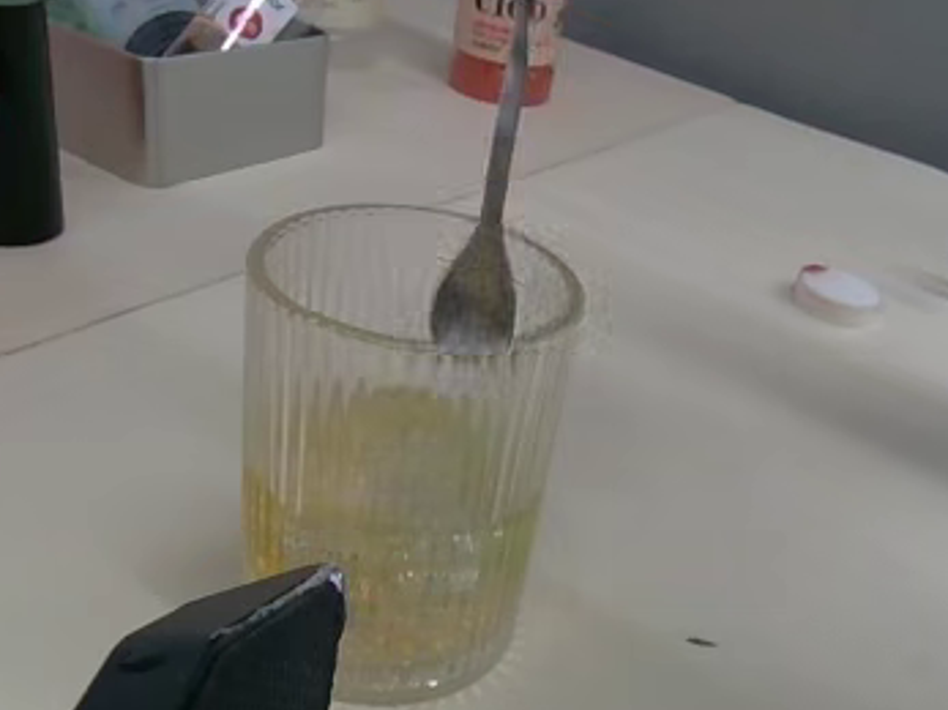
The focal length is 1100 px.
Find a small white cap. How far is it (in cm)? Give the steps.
Location: (840, 296)
Opposite edges: (795, 282), (878, 309)
Apparent span = √((878 − 795)² + (309 − 282)²) = 87 px
Real span ≈ 3.8 cm
Depth = focal length × real span / apparent span = 1100 × 3.8 / 87 = 48.0 cm
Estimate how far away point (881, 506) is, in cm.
36.3
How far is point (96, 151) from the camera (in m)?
0.456
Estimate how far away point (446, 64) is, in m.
0.696
